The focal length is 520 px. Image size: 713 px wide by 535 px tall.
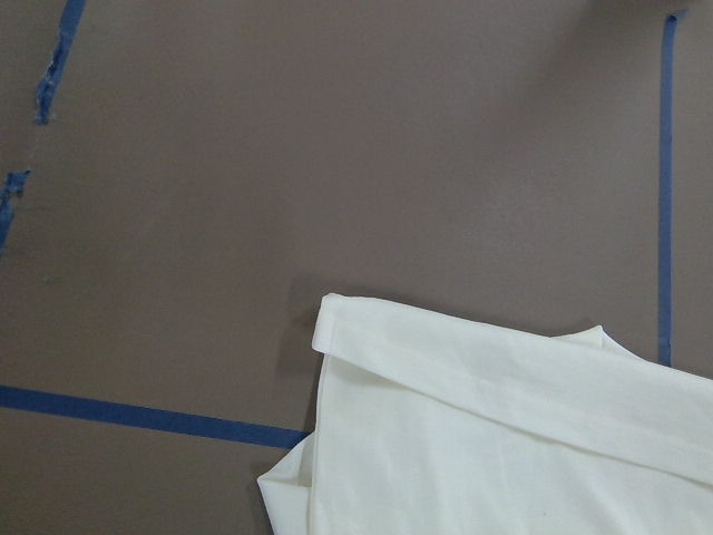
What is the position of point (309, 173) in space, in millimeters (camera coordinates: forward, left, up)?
(307, 28, 58)

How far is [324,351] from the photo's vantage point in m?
0.275

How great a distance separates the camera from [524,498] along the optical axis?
0.932ft

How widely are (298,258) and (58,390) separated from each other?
13.8cm

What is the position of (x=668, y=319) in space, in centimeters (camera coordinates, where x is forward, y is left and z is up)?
(33.8, -20.4, -3.2)

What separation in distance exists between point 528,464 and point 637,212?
7.29 inches

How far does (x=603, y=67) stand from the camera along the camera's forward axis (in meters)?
0.371

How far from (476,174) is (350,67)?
10.5cm

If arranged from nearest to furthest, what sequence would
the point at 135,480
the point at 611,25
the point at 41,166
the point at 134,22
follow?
the point at 135,480, the point at 41,166, the point at 134,22, the point at 611,25

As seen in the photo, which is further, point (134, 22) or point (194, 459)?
point (134, 22)

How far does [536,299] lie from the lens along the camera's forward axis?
32.1 cm

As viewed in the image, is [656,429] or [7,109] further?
[656,429]

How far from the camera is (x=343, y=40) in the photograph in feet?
1.087

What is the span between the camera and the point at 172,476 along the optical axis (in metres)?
0.258

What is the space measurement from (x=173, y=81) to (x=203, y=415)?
0.190m

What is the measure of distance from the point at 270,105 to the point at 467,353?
0.610ft

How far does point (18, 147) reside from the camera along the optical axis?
0.905 ft

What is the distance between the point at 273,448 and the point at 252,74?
0.217 metres

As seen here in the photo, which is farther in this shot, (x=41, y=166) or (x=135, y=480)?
(x=41, y=166)

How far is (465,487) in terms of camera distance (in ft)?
0.909

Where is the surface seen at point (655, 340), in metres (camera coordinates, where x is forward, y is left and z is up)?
(0.332, -0.192, -0.045)

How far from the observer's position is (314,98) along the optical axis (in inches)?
12.54

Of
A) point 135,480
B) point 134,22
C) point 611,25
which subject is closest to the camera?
point 135,480
